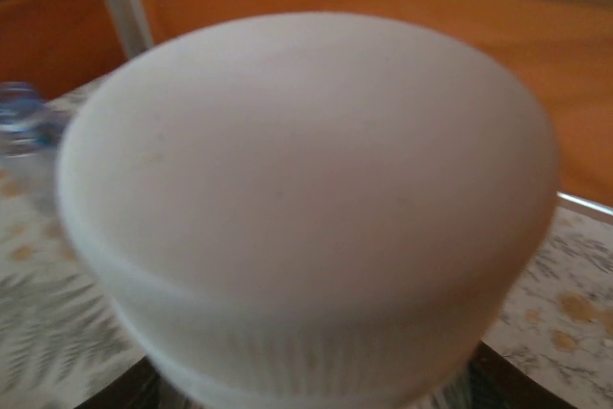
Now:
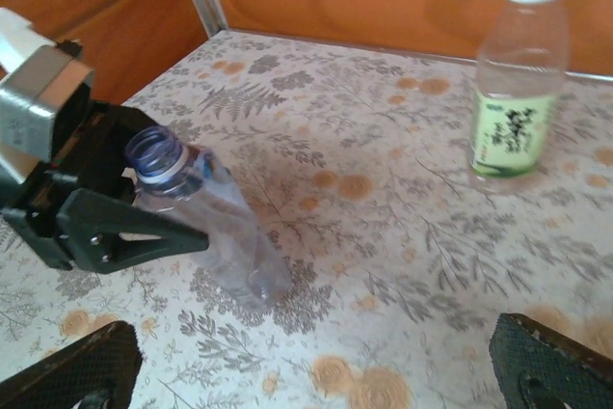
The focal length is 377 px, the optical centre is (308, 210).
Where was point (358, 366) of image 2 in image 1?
out of view
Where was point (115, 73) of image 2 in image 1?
out of view
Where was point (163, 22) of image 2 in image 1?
[67, 35]
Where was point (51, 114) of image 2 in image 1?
out of view
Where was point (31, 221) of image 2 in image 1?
out of view
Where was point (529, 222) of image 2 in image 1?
hidden
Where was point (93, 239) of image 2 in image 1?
out of view
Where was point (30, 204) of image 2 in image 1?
out of view
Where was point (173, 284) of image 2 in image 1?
out of view
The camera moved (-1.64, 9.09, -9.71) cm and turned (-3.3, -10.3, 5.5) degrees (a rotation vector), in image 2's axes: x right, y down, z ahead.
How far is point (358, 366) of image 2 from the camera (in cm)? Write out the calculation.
In image 1: out of view, so can't triangulate
Depth ≈ 30.0 cm
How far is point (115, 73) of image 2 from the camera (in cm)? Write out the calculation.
In image 1: out of view, so can't triangulate
Depth ≈ 72.3 cm
